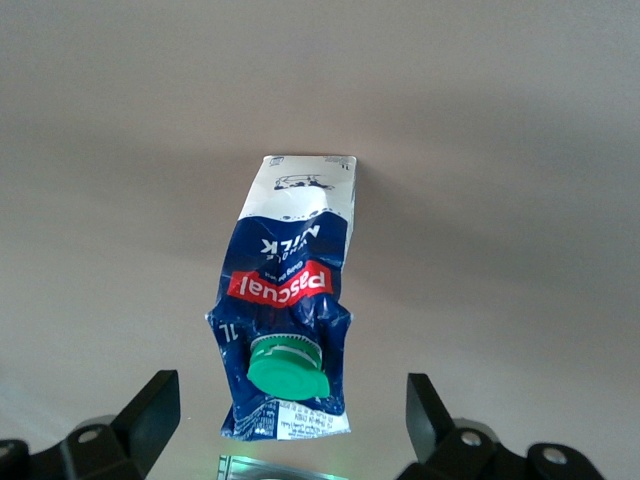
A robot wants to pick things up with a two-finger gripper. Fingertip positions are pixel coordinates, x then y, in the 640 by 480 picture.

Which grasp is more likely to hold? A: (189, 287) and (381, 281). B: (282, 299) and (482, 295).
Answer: A

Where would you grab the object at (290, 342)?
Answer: [[213, 369], [375, 320]]

